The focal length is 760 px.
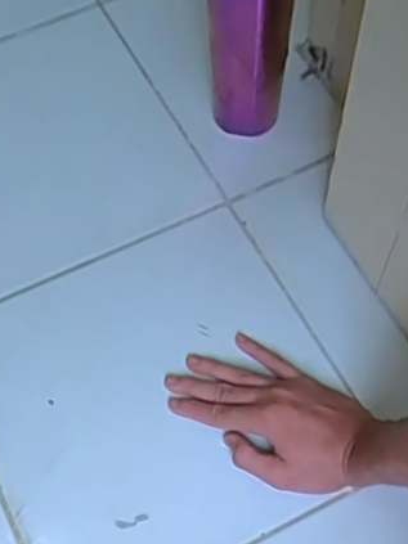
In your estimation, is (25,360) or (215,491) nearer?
(215,491)

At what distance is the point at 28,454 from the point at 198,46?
18.18 inches

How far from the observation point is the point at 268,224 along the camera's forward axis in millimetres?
733

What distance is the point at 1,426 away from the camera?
62.8 cm

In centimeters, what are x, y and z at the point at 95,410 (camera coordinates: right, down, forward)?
(-9.2, 11.9, 63.8)

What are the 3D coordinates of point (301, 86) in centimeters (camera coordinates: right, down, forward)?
(10.3, -19.0, 83.8)

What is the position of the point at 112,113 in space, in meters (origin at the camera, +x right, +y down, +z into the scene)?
(-0.097, -0.164, 0.847)

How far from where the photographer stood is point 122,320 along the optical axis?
68.0cm

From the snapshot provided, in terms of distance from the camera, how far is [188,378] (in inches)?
25.20

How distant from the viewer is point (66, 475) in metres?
0.604

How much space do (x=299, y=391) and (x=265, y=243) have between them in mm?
175

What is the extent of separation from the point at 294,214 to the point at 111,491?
315 mm

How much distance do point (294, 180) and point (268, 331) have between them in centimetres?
17.7

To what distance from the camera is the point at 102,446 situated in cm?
62.0

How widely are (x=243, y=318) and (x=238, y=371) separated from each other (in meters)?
0.059

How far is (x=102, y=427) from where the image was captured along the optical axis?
629 millimetres

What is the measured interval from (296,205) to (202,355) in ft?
0.600

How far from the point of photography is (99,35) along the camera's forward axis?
2.882 feet

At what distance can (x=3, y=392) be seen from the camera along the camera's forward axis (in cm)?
64.3
